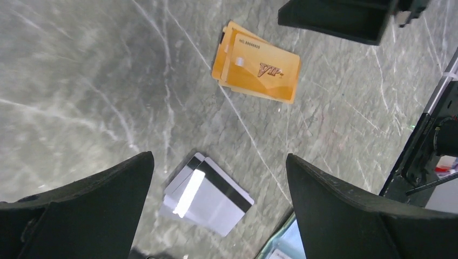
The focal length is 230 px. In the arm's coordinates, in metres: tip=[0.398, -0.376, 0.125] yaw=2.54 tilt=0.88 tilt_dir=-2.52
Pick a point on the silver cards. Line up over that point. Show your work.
Silver cards: at (193, 186)
Going straight down, the gripper lands at: (185, 140)
Offset right in the image ≈ 0.007 m
Offset up in the image ≈ -0.050 m
Image right, in the arm's axes = (cos(yaw), sin(yaw)) = (cos(2.54), sin(2.54)) = (-0.824, 0.566)
Image up, in the arm's axes = (-sin(yaw), cos(yaw)) = (-0.566, -0.824)
Move = offset right · image right + offset up · image up = 0.007 · (-0.824, 0.566) + (-0.050) · (-0.566, -0.824) = (0.023, 0.045) m
Target = tip + move = (0.398, -0.376) + (0.023, 0.045) = (0.421, -0.331) m
Length of the move = √(0.023² + 0.045²) = 0.051 m
Already lined up (within 0.02 m)? 0.051 ≥ 0.02, so no
